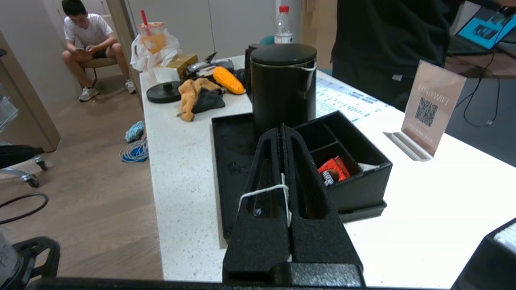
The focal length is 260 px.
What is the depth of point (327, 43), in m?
2.414
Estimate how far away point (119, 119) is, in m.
2.634
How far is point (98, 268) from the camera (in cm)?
127.0
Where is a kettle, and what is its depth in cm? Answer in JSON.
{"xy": [284, 63], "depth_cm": 42.2}
